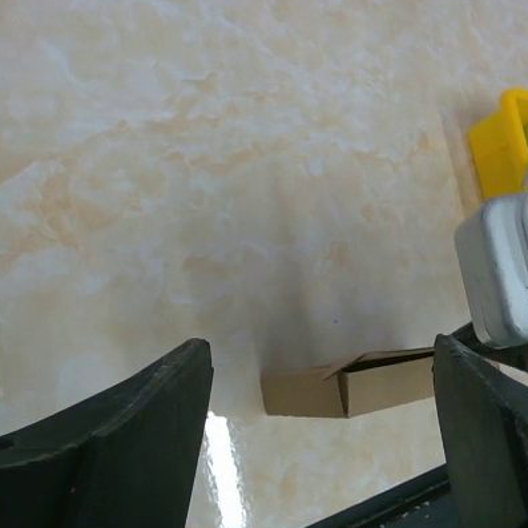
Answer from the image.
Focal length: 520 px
Looking down the gripper's axis, how far ahead of the tips is the box at <350, 390> (cm)? No need to be exact. Say it as you would aloud.
Five centimetres.

Looking down the gripper's axis, how far ahead of the tips is the tray at <510, 109> (cm)? No need to be exact. Say it as you would aloud.
Thirty-four centimetres.

Which direction and how far sideways to align the fingertips with the tray at <510, 109> (cm)? No need to be exact. Say it as you would aloud.
Seventeen centimetres right.

Before grasping the box at <350, 390>, does the gripper need to go left? Answer yes or no.
No.

